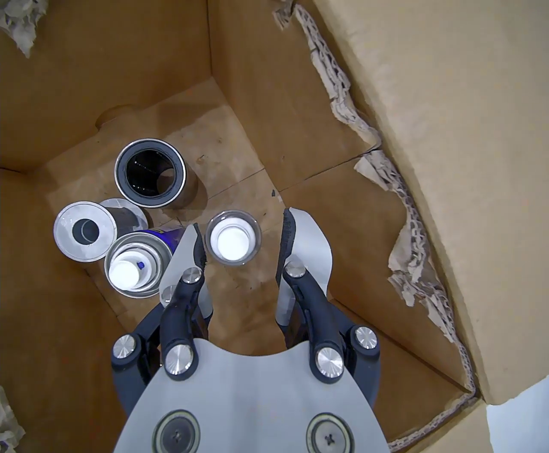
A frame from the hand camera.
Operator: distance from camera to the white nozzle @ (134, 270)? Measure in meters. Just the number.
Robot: 0.111
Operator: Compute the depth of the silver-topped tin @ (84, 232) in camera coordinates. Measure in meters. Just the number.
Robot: 0.148
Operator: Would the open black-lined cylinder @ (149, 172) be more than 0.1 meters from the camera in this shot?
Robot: yes
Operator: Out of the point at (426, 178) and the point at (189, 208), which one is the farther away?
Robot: point at (189, 208)
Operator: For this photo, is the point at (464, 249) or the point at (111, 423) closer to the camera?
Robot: point at (464, 249)
